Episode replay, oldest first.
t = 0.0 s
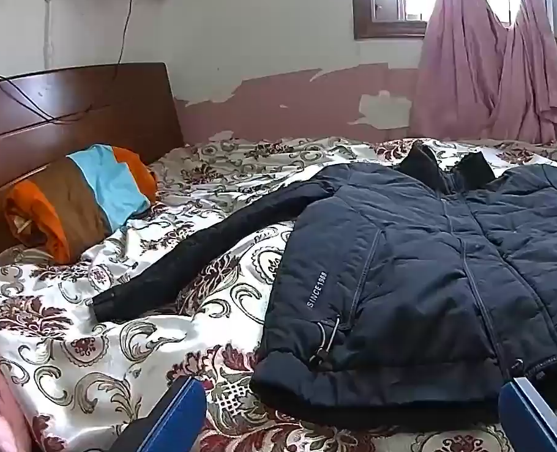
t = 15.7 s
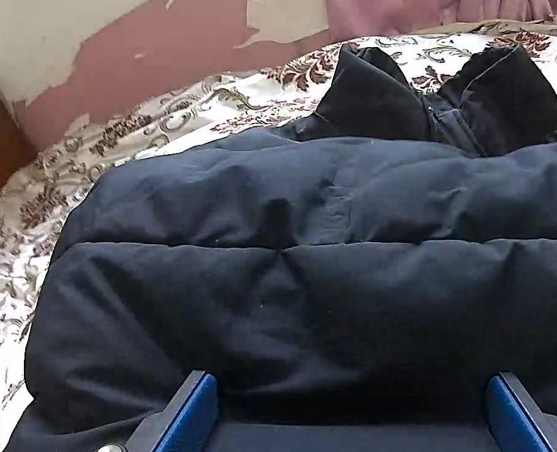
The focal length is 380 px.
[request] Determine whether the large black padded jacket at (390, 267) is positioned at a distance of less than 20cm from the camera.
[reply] yes
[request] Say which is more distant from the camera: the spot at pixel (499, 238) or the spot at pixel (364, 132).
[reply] the spot at pixel (364, 132)
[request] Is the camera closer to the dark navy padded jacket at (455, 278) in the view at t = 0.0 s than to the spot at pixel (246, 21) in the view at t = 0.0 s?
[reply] yes
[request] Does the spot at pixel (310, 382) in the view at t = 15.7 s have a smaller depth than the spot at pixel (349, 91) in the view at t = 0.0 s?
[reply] yes
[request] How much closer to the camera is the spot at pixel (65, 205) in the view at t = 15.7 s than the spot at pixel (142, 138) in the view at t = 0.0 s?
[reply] 69cm
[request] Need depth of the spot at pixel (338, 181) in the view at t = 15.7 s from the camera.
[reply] 15cm
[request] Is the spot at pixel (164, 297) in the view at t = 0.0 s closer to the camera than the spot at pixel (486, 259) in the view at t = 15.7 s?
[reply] no
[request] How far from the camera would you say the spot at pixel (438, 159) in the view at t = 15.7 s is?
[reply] 14cm
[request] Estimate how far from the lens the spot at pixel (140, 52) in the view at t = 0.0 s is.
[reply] 147cm
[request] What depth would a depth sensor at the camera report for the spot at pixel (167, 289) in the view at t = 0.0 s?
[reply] 55cm
